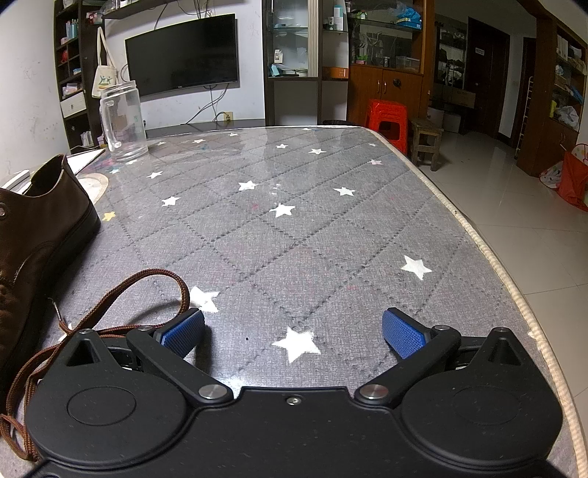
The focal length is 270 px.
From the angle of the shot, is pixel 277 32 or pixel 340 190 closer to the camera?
pixel 340 190

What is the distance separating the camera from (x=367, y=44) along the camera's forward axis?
6.023ft

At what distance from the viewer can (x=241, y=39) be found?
1.736 meters

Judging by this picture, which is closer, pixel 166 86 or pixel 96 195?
pixel 96 195

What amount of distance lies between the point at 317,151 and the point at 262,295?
0.281m

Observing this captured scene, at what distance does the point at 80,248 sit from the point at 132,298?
0.103m

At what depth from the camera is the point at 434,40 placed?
1.654 meters

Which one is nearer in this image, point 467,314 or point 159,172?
point 467,314

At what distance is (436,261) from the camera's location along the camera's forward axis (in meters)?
0.194

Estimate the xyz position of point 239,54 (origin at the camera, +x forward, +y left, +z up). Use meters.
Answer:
(1.814, 0.430, 1.529)

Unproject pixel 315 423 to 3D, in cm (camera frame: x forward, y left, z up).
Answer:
(4.7, -0.5, -3.6)

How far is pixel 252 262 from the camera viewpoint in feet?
0.642

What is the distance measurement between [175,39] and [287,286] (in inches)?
97.19

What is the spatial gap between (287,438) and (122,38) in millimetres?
2876

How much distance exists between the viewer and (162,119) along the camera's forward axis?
214.3 cm

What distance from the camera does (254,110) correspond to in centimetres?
210.4

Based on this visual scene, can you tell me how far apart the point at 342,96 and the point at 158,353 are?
225.6 centimetres

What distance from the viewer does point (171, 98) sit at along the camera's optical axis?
2019 mm

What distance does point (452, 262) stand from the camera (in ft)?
0.632

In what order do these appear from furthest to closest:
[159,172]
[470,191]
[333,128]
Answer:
[470,191], [333,128], [159,172]

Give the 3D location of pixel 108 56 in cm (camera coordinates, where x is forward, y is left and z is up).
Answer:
(165.3, 169.5, 173.2)

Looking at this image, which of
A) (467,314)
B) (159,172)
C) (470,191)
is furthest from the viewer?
(470,191)

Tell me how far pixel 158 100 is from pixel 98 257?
97.00 inches
